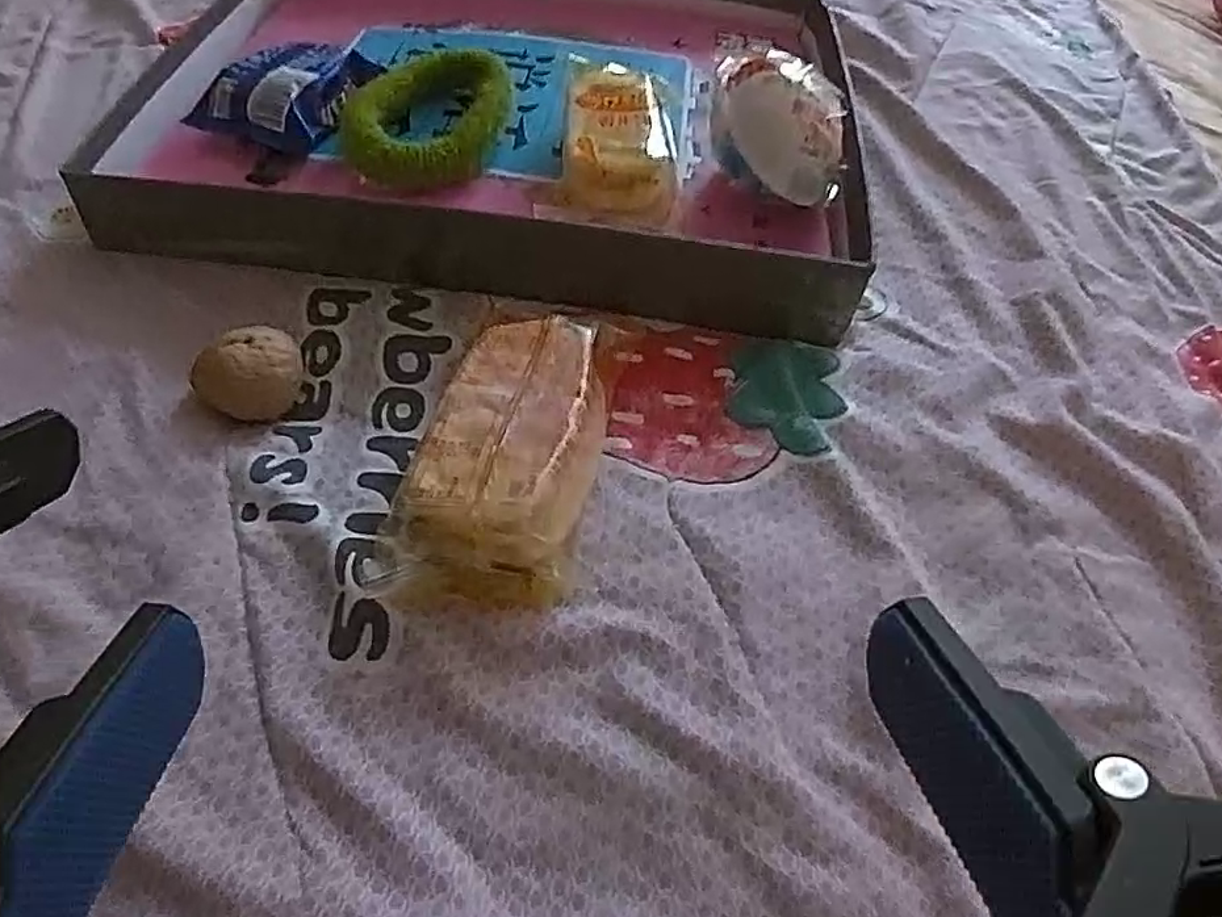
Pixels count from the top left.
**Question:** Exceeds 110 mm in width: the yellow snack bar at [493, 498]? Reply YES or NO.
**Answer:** NO

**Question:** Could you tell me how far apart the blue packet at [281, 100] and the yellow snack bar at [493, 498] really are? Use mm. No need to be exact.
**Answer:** 204 mm

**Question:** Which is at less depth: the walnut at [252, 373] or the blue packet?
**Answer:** The walnut

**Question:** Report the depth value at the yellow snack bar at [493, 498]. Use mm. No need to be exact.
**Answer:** 186 mm

